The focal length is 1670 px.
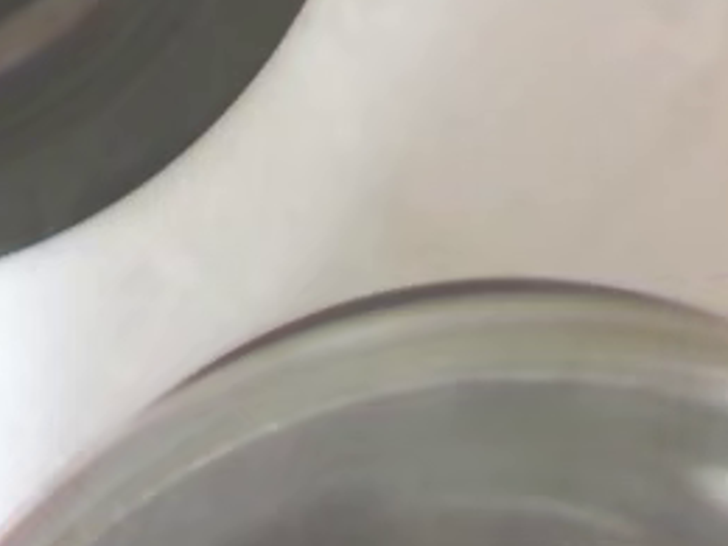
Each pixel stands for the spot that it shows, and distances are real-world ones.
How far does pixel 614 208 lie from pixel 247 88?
69mm

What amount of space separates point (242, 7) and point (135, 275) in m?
0.05

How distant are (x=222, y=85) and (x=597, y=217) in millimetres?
71

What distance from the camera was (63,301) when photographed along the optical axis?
0.961 feet

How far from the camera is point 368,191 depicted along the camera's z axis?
0.985ft

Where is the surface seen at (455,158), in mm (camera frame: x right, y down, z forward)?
(16, -21, 302)

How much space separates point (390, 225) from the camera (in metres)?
0.30

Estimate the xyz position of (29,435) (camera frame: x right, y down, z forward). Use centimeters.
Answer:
(-5.8, 2.8, 28.9)

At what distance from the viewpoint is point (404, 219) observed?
0.30m

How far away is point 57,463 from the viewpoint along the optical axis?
0.943 feet

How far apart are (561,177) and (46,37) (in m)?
0.10

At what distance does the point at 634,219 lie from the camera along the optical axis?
30.3 centimetres

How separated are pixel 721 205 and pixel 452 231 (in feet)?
0.16

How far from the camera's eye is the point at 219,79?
11.73 inches

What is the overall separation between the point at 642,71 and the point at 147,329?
0.10 m

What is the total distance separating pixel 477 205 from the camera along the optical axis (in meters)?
0.30

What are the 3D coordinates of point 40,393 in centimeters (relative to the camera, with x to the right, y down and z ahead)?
(-5.6, 2.1, 29.0)

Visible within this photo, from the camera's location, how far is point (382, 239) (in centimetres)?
29.9
